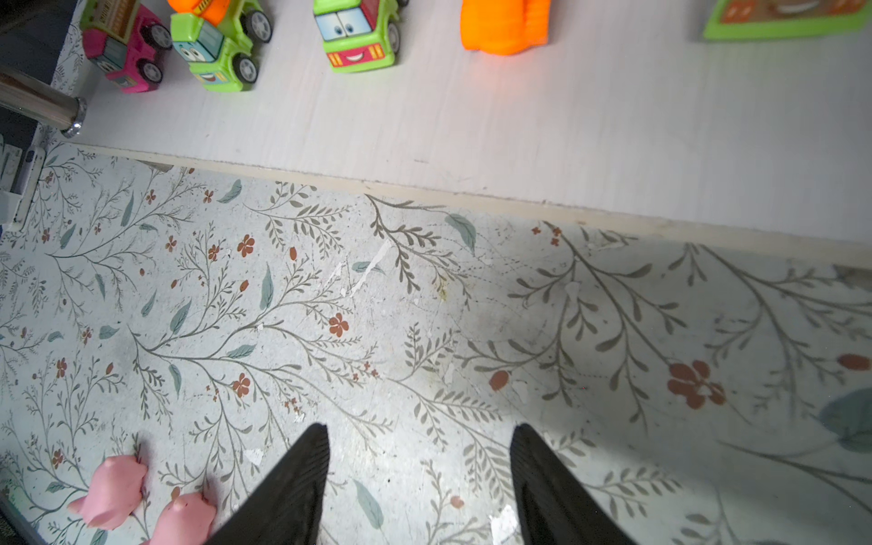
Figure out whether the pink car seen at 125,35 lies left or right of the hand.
From what I can see, left.
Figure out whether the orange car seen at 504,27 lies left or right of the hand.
From what I can see, right.
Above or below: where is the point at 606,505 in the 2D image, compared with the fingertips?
In the 2D image, the point at 606,505 is below the fingertips.
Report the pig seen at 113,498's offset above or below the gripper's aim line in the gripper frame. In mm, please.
Move the gripper 149 millimeters down.
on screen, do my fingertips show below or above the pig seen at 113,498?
The fingertips appear above the pig seen at 113,498 in the frame.
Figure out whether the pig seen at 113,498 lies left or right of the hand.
From what I can see, left.
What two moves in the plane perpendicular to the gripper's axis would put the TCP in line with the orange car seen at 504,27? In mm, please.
It's 28 millimeters right and 107 millimeters up.
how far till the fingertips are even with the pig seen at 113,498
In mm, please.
Still 64 millimeters.
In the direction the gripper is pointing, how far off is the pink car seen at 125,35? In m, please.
The pink car seen at 125,35 is 0.157 meters ahead.
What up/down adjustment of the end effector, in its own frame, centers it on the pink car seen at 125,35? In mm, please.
You'd move 120 millimeters up.
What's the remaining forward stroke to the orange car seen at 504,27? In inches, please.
The orange car seen at 504,27 is 2.3 inches ahead.
